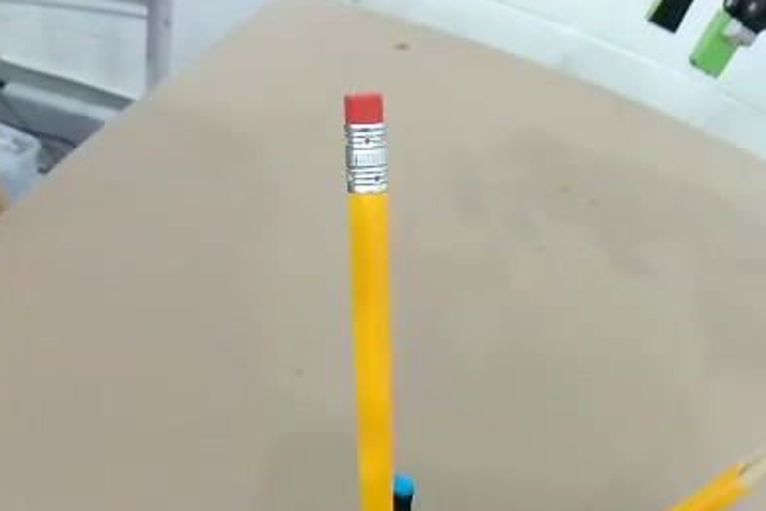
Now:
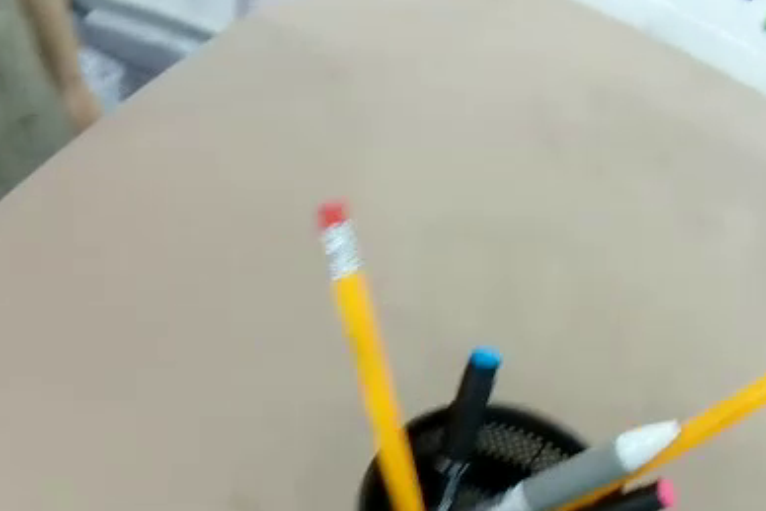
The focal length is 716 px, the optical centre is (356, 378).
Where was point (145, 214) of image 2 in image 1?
[44, 324]
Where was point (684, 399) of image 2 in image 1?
[632, 472]
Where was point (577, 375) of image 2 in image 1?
[516, 462]
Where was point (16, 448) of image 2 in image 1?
out of view
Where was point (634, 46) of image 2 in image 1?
[552, 89]
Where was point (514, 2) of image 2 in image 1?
[424, 55]
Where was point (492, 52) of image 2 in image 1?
[404, 111]
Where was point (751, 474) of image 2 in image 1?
out of view
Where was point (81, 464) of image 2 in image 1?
out of view
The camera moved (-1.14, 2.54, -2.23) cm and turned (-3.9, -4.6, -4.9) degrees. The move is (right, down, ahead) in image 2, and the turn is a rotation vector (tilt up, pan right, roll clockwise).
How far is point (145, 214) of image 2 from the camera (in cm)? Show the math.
Match in image 1: (44, 324)
Lens distortion: too large to triangulate
Depth by eye ≈ 35.9 cm
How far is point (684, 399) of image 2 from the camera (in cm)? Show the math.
Match in image 1: (632, 472)
Lens distortion: too large to triangulate
Depth by eye ≈ 34.8 cm
